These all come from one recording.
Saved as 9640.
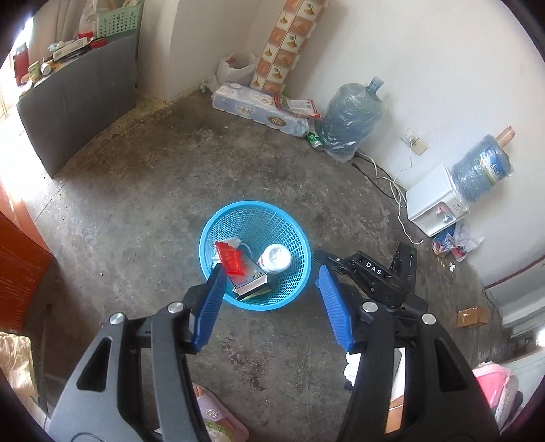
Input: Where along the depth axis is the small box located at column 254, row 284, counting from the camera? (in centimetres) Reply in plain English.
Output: It's about 46.9 cm away.
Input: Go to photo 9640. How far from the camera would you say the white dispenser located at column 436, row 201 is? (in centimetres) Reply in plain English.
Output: 90.9 cm or so.
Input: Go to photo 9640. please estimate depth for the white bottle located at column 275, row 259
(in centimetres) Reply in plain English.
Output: That's 48.1 cm.
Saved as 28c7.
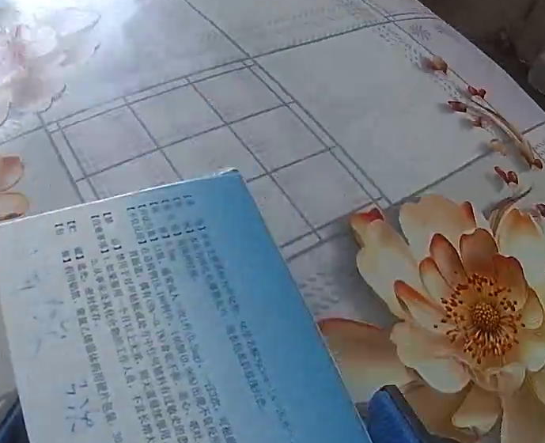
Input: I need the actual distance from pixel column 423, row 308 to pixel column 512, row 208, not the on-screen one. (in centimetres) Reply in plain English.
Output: roughly 7.5 cm
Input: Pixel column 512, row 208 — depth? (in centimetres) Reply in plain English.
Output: I'd say 19.8 cm.
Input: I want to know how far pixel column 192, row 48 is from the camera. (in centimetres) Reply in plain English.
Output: I'd say 22.3 cm.
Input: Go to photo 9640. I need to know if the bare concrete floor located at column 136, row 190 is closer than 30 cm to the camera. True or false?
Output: false
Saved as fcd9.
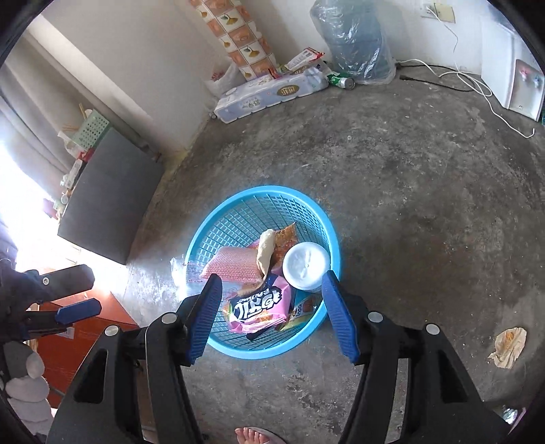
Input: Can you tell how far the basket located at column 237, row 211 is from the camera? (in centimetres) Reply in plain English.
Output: Maybe 35.7 cm.
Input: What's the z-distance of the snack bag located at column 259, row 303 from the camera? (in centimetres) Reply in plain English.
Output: The snack bag located at column 259, row 303 sits about 26.3 cm away.
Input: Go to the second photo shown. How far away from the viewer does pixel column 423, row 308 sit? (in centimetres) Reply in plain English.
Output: 16.1 cm from the camera.
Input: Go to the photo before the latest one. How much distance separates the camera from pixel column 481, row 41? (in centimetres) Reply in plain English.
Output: That's 127.8 cm.
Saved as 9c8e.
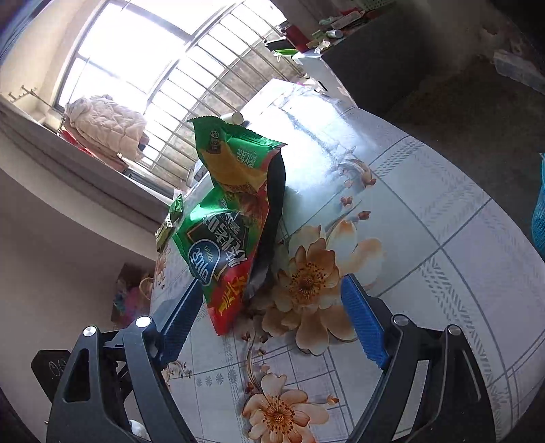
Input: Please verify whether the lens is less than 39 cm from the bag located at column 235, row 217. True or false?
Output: true
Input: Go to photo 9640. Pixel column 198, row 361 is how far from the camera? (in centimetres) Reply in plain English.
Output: Somewhere near 45.0 cm.
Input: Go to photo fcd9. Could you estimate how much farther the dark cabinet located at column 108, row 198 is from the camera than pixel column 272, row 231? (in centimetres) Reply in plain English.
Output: 42.9 cm.
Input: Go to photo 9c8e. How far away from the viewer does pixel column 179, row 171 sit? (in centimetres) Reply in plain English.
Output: It's about 221.7 cm away.
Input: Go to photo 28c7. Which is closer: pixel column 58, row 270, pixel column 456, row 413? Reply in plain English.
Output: Pretty sure it's pixel column 58, row 270.
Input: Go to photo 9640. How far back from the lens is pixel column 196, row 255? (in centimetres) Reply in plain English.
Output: Around 59.6 cm.
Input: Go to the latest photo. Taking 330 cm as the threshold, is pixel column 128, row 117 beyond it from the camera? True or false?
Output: false
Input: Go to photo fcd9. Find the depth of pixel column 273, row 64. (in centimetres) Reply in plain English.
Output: About 77.5 cm from the camera.
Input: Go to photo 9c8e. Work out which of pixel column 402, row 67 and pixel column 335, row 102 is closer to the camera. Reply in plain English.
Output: Pixel column 335, row 102.
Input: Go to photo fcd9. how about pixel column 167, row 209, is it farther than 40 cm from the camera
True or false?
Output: true
